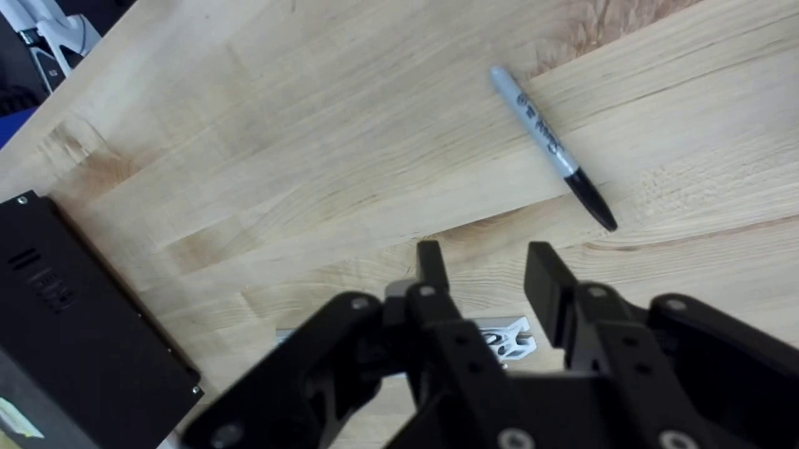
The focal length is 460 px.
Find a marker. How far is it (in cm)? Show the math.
Pixel: (514, 97)
Opposite edges: (492, 67), (614, 229)
Apparent size = √((614 - 492)² + (229 - 67)²) = 203 px
True size ≈ 14.0 cm
Depth = focal length × true size / apparent size = 460 × 14.0 / 203 = 31.7 cm
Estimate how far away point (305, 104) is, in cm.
36.8
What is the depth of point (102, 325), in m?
0.588
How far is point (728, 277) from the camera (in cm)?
31.5
